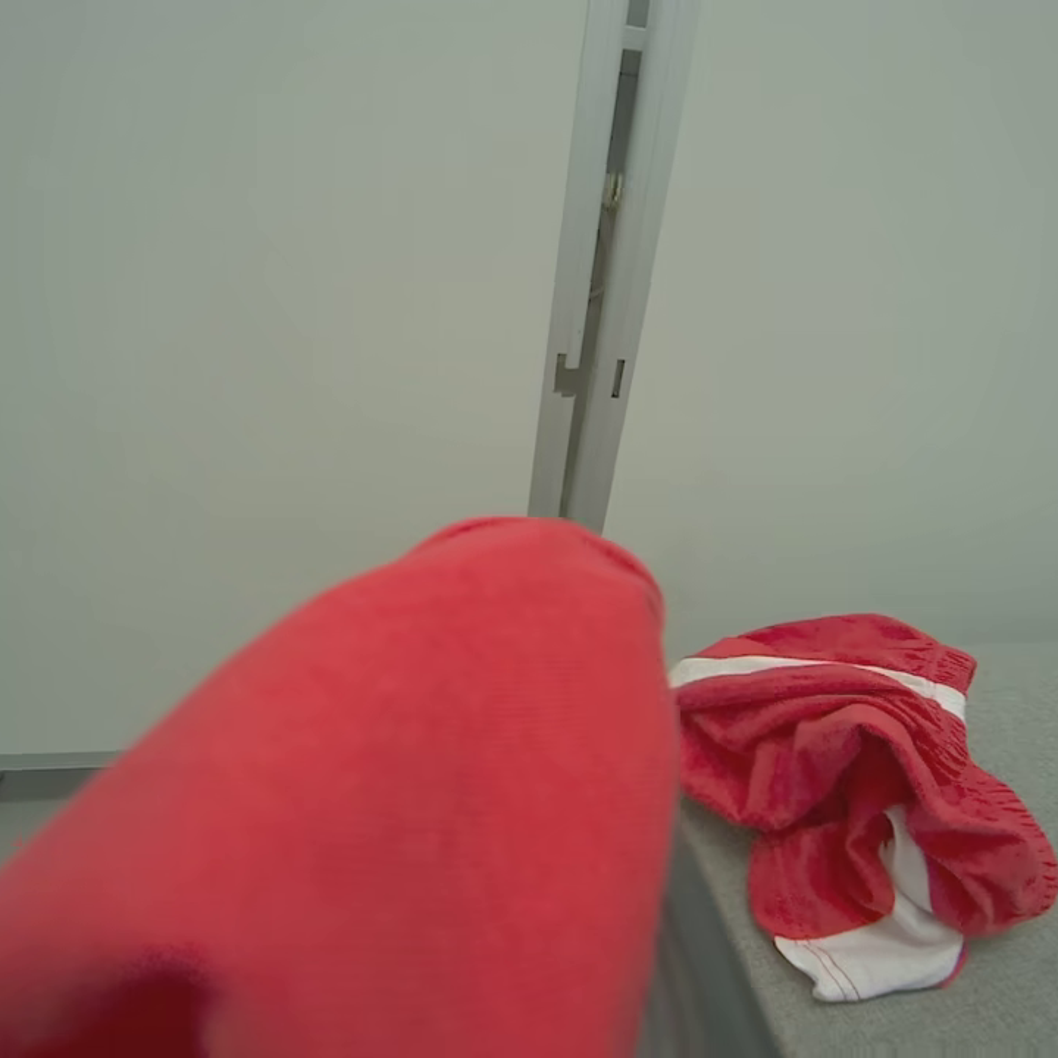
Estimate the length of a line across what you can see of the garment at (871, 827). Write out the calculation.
Real span ~ 18.2 cm
Endpoints: (787, 625), (937, 984)
Span in pixels = sqrt((937 - 787)**2 + (984 - 625)**2) = 389 px
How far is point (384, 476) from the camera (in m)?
0.631
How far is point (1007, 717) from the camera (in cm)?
41.2
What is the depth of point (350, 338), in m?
0.581
